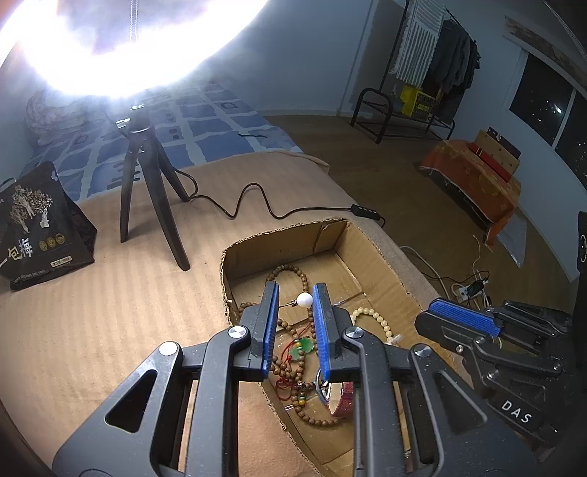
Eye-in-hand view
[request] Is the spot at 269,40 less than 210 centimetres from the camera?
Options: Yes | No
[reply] Yes
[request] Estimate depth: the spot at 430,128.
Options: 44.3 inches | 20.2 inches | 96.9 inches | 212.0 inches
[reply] 96.9 inches
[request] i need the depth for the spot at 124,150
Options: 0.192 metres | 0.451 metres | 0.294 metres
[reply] 0.451 metres
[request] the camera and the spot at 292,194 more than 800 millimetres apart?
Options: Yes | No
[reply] No
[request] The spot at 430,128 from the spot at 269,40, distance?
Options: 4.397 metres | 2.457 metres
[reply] 2.457 metres
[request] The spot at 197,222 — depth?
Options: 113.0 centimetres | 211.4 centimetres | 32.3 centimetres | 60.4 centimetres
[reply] 32.3 centimetres
